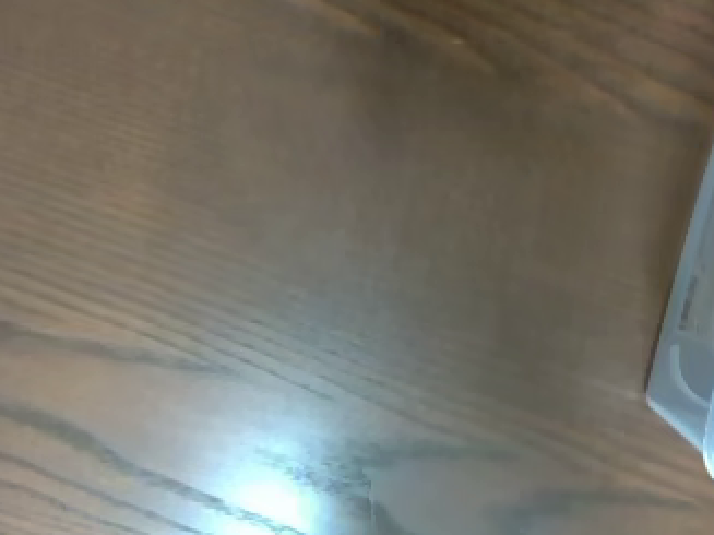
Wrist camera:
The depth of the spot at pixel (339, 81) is 355 mm.
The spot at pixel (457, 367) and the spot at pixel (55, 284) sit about 207 mm from each other.
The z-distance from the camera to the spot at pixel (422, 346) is 359 mm.
